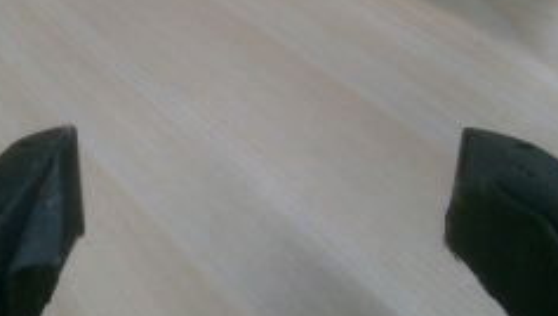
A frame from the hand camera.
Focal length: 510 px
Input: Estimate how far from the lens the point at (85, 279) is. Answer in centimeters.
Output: About 15 cm.
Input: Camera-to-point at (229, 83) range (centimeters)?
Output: About 19 cm.
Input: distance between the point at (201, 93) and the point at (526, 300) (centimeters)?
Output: About 13 cm.
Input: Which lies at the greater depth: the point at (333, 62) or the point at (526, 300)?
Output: The point at (333, 62).
